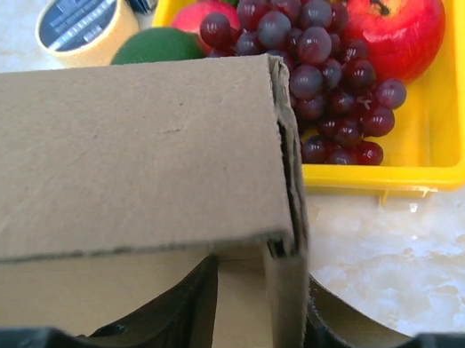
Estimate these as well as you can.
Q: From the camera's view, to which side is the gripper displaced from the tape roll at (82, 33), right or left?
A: right
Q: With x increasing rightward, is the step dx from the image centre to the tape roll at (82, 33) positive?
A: no
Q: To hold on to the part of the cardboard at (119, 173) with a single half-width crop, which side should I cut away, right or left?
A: right
